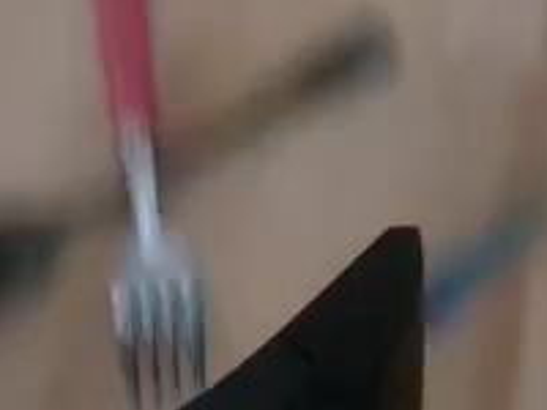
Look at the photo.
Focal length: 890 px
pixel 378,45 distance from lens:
0.34m.
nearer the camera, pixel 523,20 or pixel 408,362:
Pixel 408,362.
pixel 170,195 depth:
0.31m.
